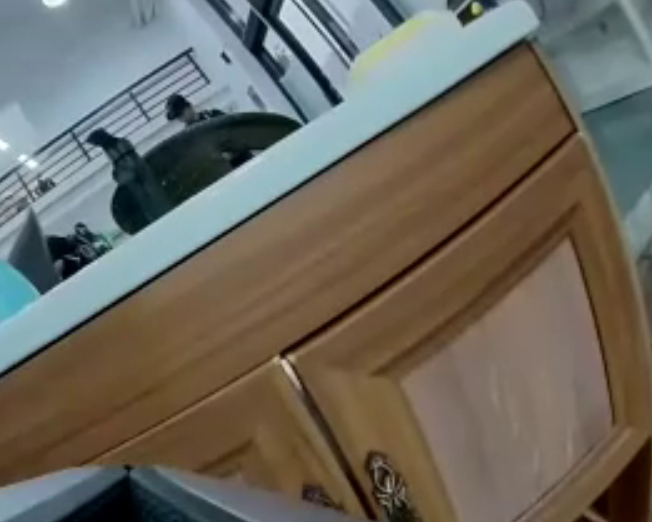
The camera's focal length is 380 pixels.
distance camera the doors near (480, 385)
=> The doors near (480, 385) appears at a camera distance of 262 mm.
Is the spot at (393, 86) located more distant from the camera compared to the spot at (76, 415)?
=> Yes
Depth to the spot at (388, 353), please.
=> Looking through the camera, the spot at (388, 353) is about 229 mm away.
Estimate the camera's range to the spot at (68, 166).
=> The distance from the camera to the spot at (68, 166) is 5006 mm.
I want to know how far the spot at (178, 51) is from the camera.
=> The distance between the lens and the spot at (178, 51) is 5729 mm.
